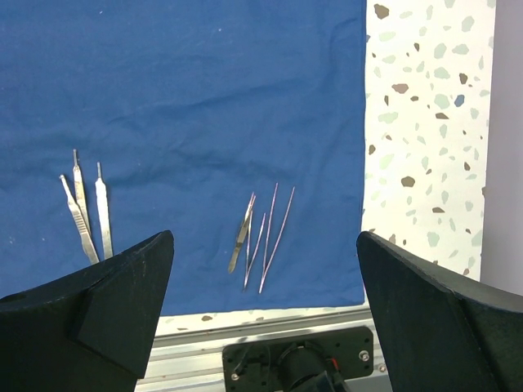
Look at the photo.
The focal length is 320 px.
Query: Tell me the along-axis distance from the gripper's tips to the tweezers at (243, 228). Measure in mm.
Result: 134 millimeters.
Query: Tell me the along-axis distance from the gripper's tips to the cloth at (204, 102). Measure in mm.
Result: 221 millimeters.
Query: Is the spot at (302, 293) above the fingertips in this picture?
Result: No.
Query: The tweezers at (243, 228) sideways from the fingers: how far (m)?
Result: Left 0.027 meters.
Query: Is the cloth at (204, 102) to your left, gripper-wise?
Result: Yes.
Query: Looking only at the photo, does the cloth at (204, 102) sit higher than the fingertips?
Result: Yes.
